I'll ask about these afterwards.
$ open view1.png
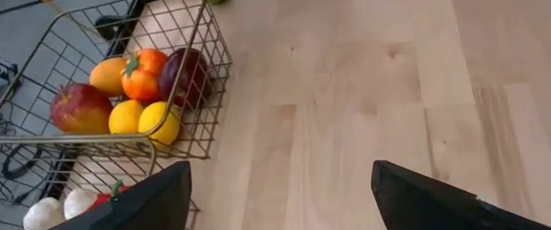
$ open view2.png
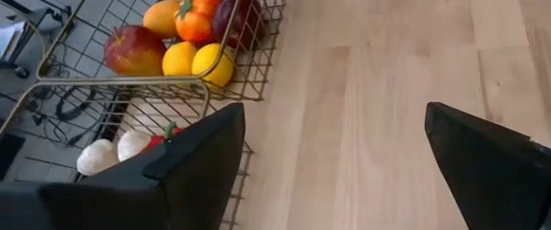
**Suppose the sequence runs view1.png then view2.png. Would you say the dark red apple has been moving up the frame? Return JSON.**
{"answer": "yes"}

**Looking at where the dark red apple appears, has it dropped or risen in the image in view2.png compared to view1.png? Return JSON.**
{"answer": "risen"}

